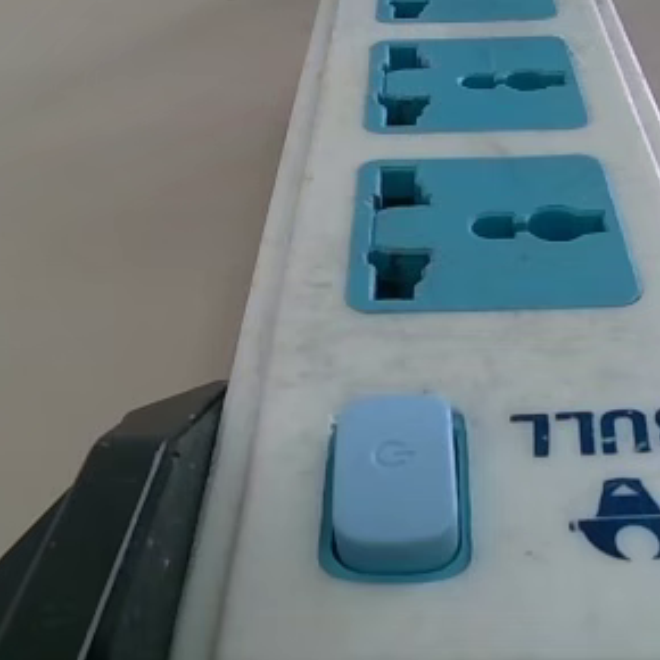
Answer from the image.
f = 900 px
**Question:** How wide does the pale blue switch measure?
**Answer:** 1.0 cm

**Question:** I need the actual distance from the pale blue switch at (392, 490) to the power strip at (524, 590), not the on-screen one.
**Answer:** 1.3 cm

**Question:** Compute the depth of the pale blue switch in camera coordinates.
(A) 7.4 cm (B) 4.2 cm
**Answer:** A

